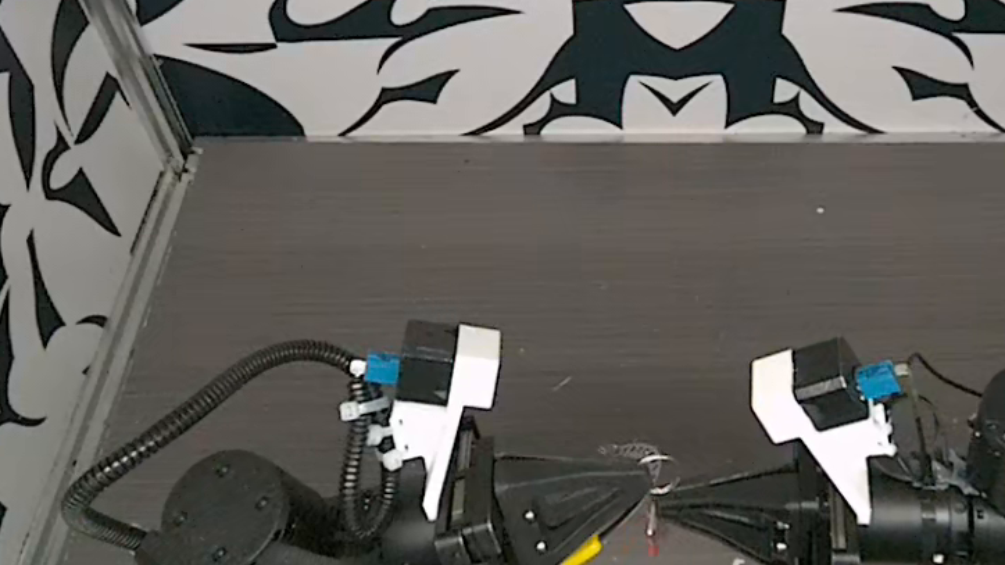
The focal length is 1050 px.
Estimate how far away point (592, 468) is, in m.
0.53
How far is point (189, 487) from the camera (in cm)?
47.3
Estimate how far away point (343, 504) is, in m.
0.49
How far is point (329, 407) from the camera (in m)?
0.49
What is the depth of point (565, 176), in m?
1.24
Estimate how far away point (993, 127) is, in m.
1.27
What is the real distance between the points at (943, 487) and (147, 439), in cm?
35.8
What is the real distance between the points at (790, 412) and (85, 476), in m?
0.29
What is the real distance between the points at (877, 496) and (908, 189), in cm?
76.3
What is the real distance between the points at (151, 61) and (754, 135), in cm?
69.3
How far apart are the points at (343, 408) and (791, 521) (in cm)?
22.2
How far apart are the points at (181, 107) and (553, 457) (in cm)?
89.3
